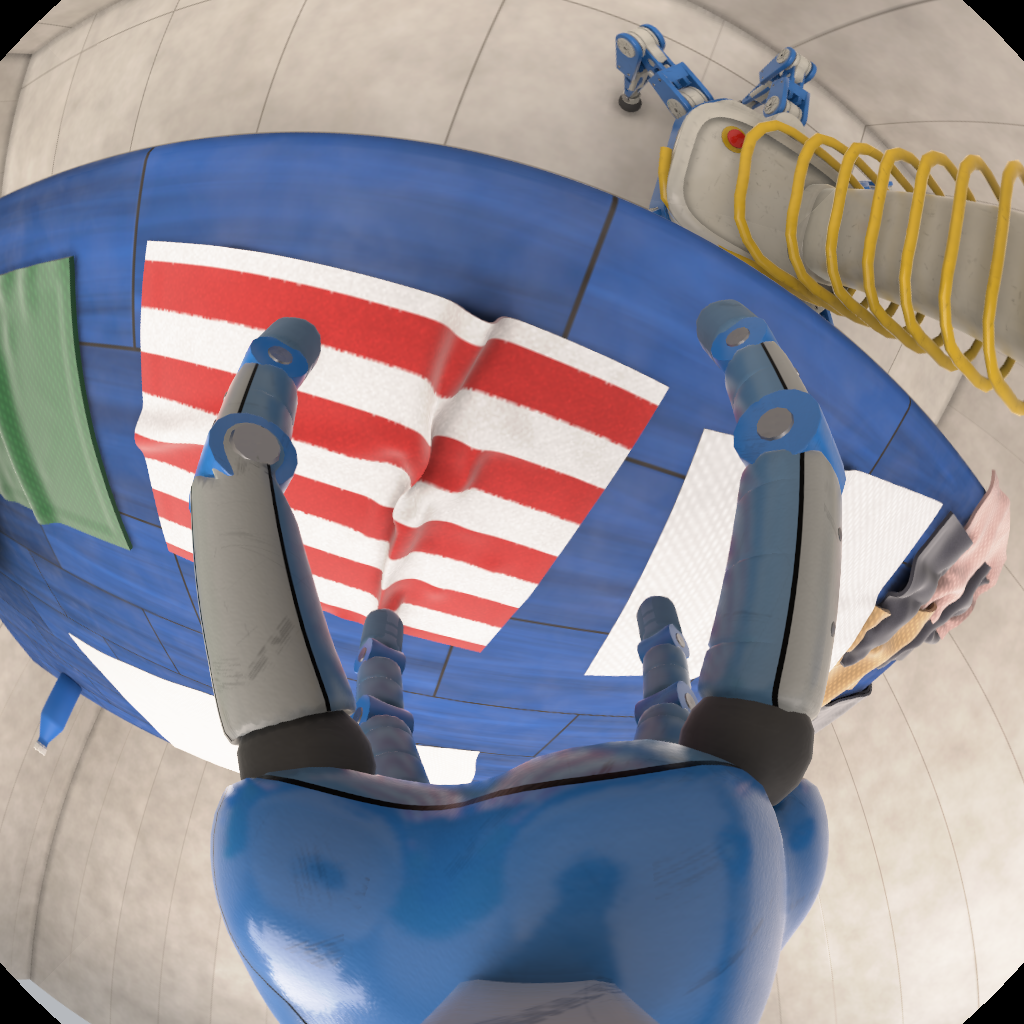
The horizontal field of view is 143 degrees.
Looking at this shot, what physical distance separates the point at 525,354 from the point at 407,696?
0.993 ft

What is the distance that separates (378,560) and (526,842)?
221mm

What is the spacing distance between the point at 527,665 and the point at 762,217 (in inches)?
27.95

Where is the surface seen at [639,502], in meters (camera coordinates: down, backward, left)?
(-0.005, -0.208, -0.067)

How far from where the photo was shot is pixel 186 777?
1.506m

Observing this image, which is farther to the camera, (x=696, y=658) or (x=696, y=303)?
(x=696, y=658)

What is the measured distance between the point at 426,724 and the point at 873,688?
5.305 feet

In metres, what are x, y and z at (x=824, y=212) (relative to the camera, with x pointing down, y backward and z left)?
(-0.449, -0.370, -0.469)

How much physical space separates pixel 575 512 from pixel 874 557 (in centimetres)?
26.8

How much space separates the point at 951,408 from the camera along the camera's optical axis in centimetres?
84.8

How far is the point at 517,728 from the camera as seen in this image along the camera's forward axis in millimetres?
375

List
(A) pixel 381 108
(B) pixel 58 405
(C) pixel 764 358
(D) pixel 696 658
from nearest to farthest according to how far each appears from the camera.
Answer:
1. (C) pixel 764 358
2. (B) pixel 58 405
3. (D) pixel 696 658
4. (A) pixel 381 108

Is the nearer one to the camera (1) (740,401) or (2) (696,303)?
(1) (740,401)

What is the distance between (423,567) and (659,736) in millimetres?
164

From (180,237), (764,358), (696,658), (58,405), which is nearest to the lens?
(764,358)

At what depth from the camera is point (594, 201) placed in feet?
0.403

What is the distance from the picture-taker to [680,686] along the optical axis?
122mm

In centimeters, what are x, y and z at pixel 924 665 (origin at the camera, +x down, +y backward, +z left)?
(52.2, -81.9, -140.4)

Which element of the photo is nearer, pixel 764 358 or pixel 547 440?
pixel 764 358

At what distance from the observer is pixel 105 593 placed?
0.266 metres

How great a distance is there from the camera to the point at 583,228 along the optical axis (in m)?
0.130

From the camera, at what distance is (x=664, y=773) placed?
0.086 ft

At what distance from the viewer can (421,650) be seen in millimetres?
286
